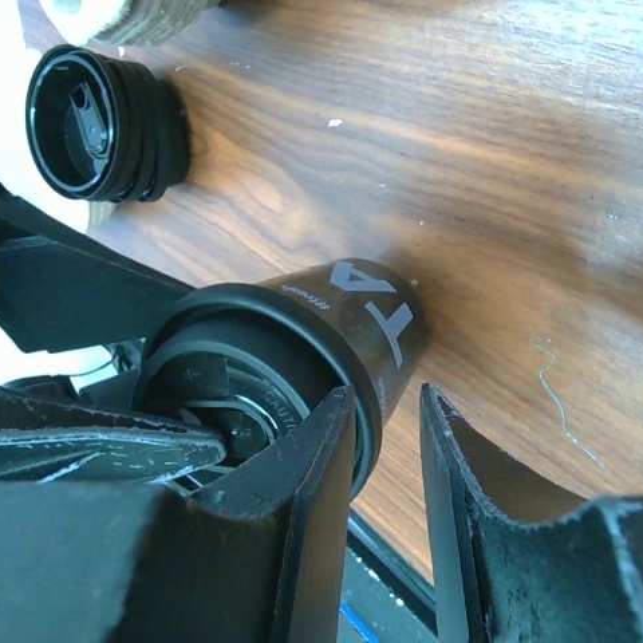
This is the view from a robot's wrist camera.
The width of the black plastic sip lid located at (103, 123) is 10.3 cm.
